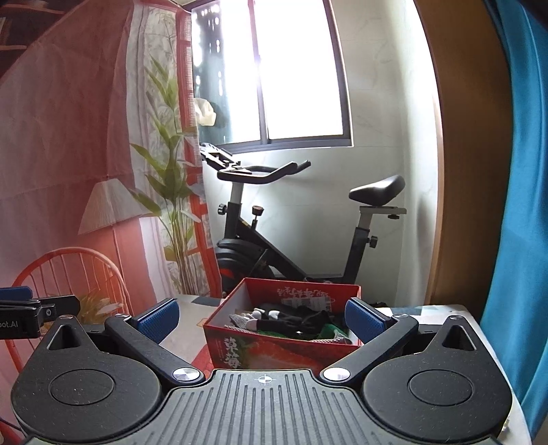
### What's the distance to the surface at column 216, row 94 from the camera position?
About 148.7 cm.

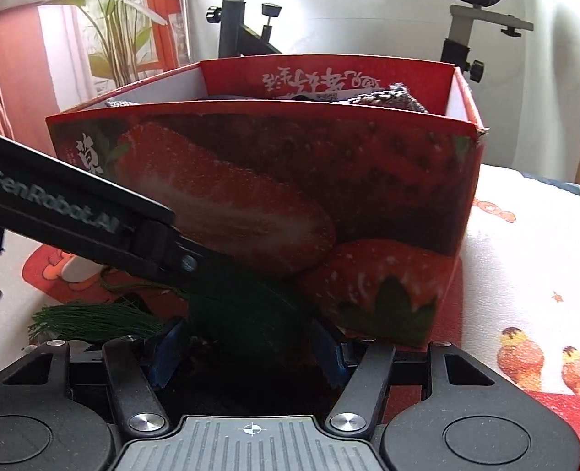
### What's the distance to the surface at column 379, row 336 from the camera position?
About 18.7 cm.

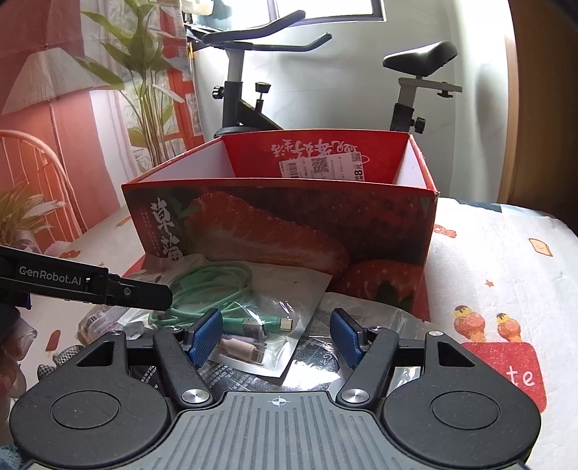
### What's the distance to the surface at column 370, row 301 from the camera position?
About 20.8 cm.

